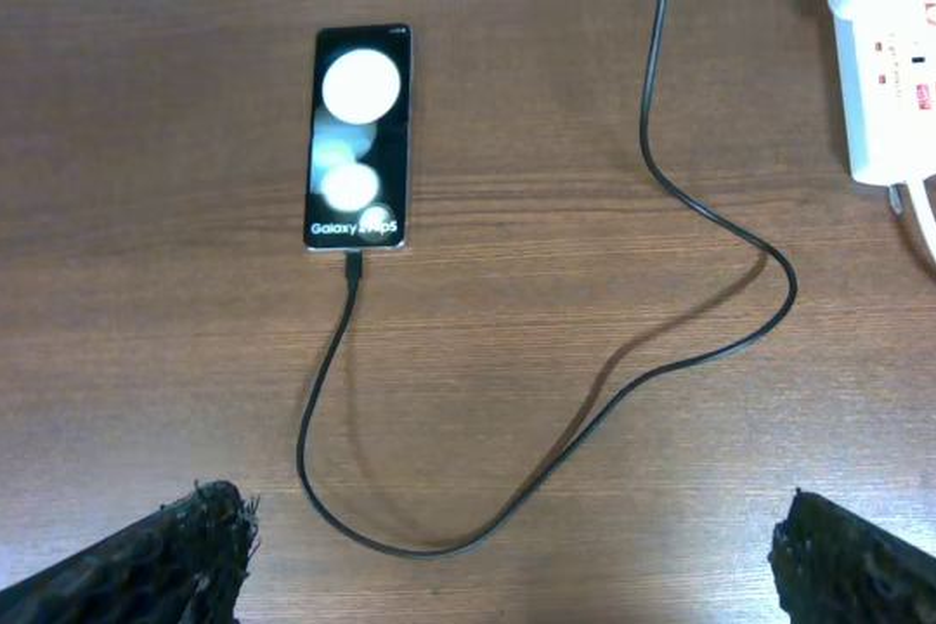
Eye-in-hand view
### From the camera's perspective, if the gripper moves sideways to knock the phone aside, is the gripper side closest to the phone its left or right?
Left.

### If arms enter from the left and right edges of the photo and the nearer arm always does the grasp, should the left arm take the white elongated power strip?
No.

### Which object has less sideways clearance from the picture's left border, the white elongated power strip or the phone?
The phone.

